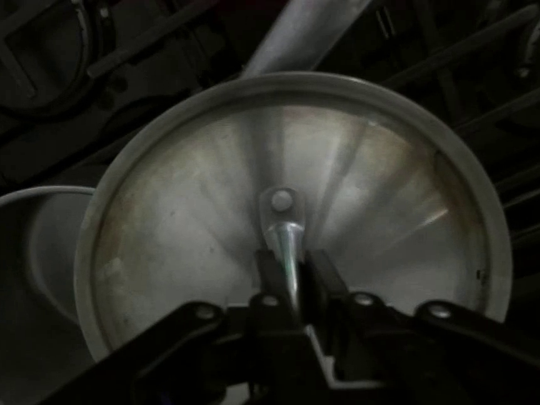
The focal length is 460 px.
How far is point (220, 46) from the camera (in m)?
0.327
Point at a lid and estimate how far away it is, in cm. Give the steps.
Location: (315, 133)
Opposite edges: (82, 226), (492, 186)
Size in the image = sqrt((492 - 82)^2 + (226 - 186)^2) = 412 px
Real size ≈ 16.5 cm
Depth = focal length * real size / size in the image = 460 * 16.5 / 412 = 18.4 cm
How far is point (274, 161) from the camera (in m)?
0.186
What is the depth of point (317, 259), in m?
0.158
